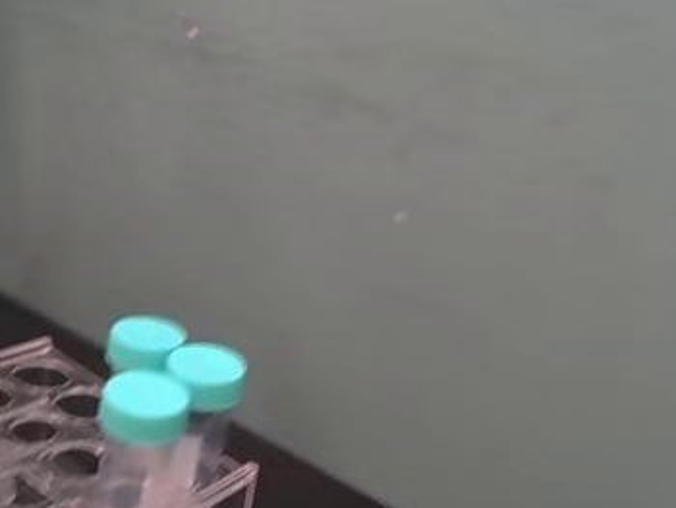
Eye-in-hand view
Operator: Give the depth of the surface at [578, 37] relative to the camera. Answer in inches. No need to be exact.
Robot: 27
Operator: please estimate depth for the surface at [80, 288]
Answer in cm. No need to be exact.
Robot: 112
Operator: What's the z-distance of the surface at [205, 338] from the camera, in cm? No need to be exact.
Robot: 100
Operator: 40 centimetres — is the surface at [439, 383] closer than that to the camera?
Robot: Nope.
